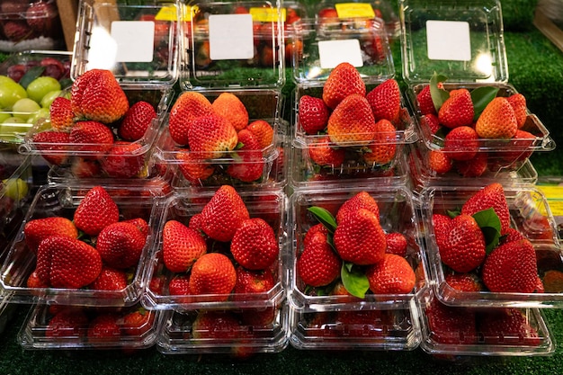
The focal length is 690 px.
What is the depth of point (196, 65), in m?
0.794
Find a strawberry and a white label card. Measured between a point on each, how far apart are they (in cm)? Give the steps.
Strawberry: pixel (67, 263), depth ≈ 58.3 cm
White label card: pixel (231, 37), depth ≈ 79.5 cm
Gap across the image ≈ 26.7 cm
Depth gap = 79.5 − 58.3 = 21.2 cm
Total distance = √(gap across the image² + depth gap²) = √(26.7² + 21.2²) = 34.1 cm
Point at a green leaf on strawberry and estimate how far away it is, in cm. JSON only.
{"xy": [488, 227], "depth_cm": 59.2}
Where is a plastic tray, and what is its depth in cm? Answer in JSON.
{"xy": [389, 222], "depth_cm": 69.5}
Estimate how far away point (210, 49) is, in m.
0.791
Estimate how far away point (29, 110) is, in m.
0.771
